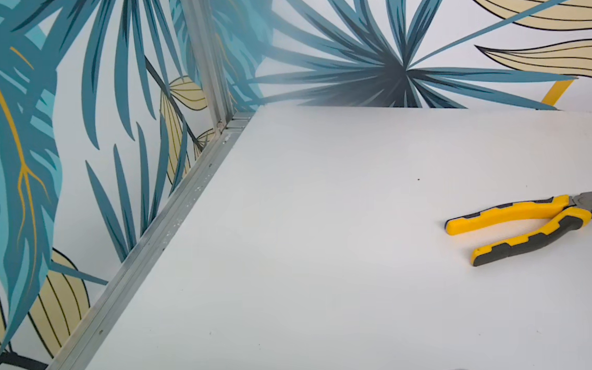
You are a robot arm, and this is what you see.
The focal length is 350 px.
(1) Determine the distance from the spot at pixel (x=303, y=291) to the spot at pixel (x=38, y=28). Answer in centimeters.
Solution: Straight line: 33.6 centimeters.
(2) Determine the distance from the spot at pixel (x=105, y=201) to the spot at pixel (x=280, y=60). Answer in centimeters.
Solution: Straight line: 34.0 centimeters.
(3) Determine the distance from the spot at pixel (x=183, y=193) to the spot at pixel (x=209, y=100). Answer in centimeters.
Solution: Straight line: 18.4 centimeters.
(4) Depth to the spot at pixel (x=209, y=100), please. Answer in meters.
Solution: I'd estimate 0.622 meters.
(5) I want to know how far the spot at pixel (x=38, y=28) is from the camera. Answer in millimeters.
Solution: 312 millimeters or so.
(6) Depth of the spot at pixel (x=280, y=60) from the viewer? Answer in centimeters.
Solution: Close to 57.9 centimeters.
